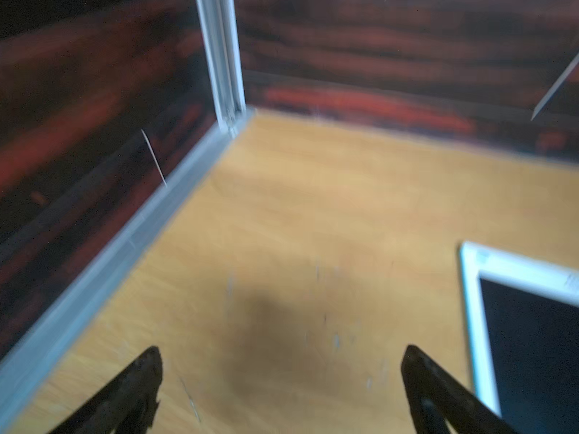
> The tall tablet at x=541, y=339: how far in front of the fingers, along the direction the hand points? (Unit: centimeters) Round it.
7 cm.
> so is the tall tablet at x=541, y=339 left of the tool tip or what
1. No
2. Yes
1
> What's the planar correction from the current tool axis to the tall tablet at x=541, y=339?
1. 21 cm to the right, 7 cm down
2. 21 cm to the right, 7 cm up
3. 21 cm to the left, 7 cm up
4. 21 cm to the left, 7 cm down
1
